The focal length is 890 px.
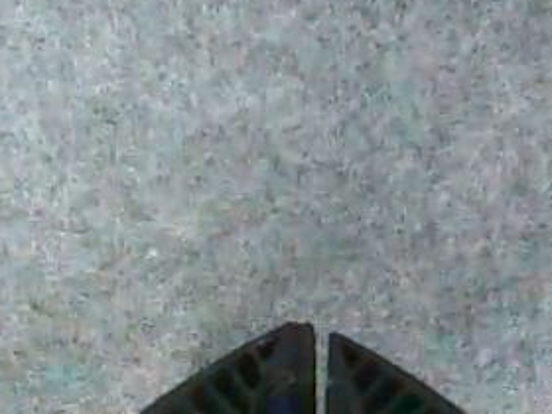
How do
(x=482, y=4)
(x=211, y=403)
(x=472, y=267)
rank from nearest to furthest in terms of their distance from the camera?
(x=211, y=403) → (x=482, y=4) → (x=472, y=267)

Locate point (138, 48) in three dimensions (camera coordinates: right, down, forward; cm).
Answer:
(-3.0, -3.5, 20.4)

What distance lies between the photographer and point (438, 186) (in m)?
0.208

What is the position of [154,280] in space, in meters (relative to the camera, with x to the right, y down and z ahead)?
(-0.029, 0.018, 0.223)

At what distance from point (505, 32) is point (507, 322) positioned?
0.073 metres

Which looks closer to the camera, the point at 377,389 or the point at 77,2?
the point at 377,389

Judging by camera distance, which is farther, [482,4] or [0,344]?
[0,344]

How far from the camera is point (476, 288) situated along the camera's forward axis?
0.216 metres

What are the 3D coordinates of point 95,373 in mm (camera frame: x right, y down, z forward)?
(-45, 42, 234)

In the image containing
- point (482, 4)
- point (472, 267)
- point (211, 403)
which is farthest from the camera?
point (472, 267)

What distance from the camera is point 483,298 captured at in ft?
0.712

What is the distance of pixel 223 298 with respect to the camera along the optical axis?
22.3 centimetres

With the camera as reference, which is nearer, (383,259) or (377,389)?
(377,389)

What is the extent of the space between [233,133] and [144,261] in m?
0.040

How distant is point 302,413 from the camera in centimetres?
12.3

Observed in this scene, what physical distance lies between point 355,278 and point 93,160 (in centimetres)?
6.8

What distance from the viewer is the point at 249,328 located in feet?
0.740

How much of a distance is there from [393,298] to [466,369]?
28mm

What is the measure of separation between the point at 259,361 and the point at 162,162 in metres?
0.095

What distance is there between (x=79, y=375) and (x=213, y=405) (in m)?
0.126

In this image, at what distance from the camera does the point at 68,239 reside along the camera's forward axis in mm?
222

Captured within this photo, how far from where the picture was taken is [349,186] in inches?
8.27

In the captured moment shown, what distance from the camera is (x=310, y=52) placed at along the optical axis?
20.0 cm
